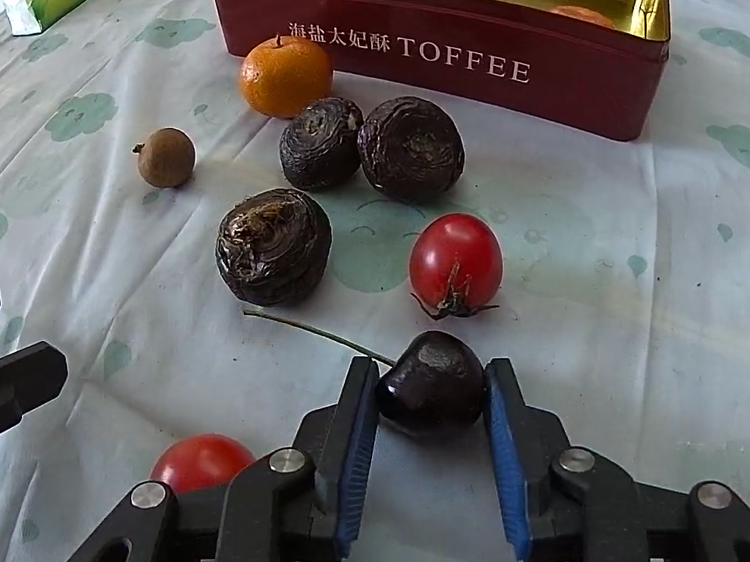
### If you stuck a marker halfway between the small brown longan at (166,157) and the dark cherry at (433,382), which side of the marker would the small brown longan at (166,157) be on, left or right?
left

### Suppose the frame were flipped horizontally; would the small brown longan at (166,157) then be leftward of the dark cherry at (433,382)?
no

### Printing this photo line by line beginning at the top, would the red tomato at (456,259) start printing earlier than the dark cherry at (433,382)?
yes

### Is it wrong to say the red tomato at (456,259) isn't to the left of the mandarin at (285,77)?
no

